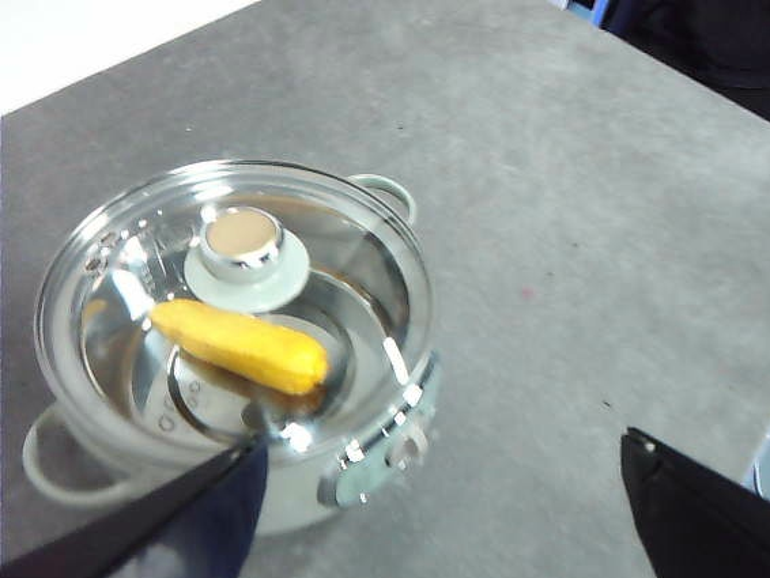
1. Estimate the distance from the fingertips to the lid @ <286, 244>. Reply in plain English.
roughly 266 millimeters
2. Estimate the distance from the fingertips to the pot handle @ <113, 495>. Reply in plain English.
roughly 279 millimeters
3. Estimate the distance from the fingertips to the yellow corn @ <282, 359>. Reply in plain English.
roughly 325 millimeters
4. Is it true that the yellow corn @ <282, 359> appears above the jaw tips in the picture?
yes
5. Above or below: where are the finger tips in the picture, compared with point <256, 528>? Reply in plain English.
In the picture, the finger tips are above point <256, 528>.
